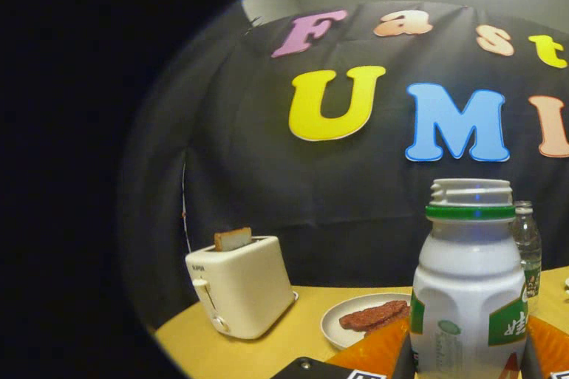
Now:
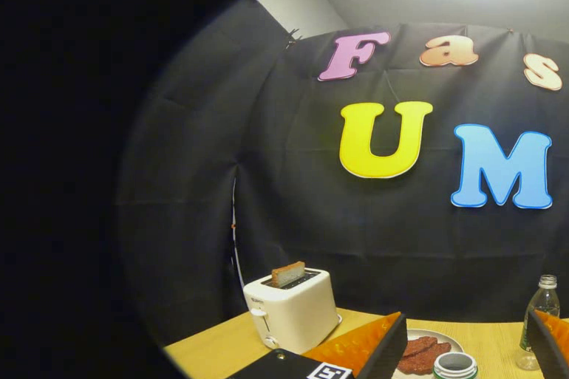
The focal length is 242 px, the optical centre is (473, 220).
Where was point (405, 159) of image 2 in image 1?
[356, 119]
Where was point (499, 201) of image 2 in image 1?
[456, 154]
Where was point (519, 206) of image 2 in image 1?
[476, 159]
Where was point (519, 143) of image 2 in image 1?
[472, 100]
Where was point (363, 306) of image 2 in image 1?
[322, 280]
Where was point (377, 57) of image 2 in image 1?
[332, 32]
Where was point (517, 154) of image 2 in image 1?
[471, 110]
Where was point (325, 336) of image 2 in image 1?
[280, 313]
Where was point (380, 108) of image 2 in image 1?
[332, 74]
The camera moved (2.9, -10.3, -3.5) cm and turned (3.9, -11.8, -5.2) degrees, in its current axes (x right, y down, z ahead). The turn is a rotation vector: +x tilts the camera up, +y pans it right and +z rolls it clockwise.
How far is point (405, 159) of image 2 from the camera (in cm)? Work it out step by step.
Same point in image 1: (356, 119)
Lens distortion: too large to triangulate
Estimated depth ≈ 69.3 cm
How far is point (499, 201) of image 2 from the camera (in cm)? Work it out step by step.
Same point in image 1: (456, 154)
Lens distortion: too large to triangulate
Estimated depth ≈ 73.1 cm
